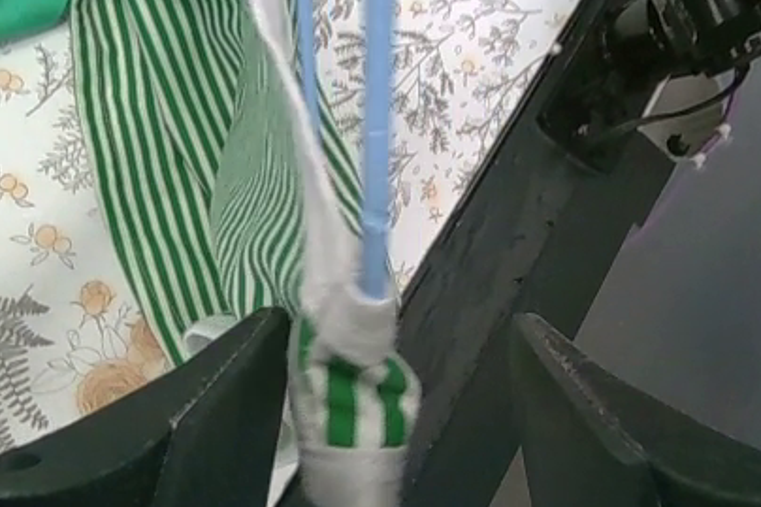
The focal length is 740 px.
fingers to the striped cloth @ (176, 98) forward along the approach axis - 0.248m
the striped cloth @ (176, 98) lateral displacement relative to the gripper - Left by 0.130m
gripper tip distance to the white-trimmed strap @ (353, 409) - 0.037m
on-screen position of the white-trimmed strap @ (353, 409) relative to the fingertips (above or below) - Below
